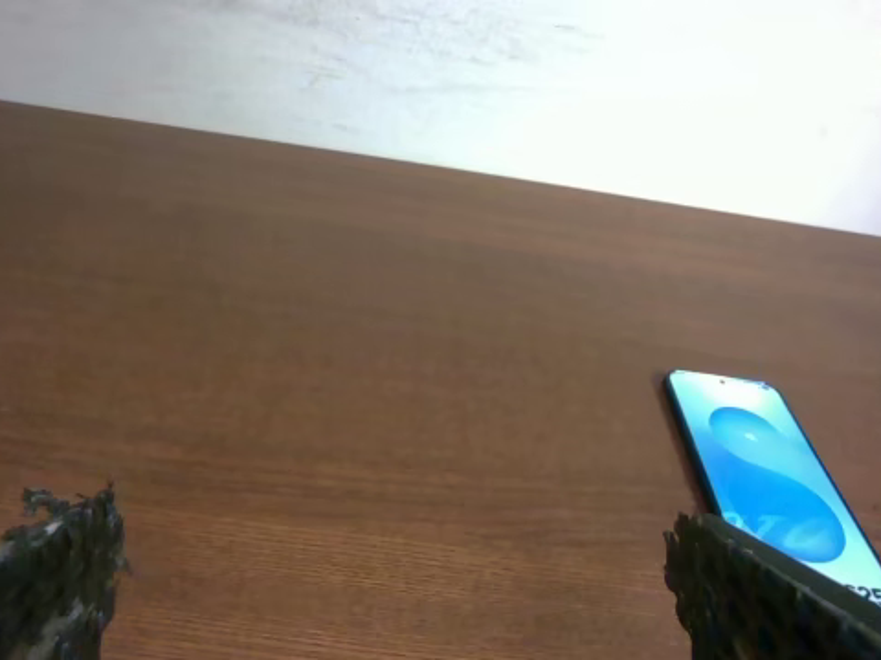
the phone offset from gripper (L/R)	right: 195 millimeters
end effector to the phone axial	182 millimeters
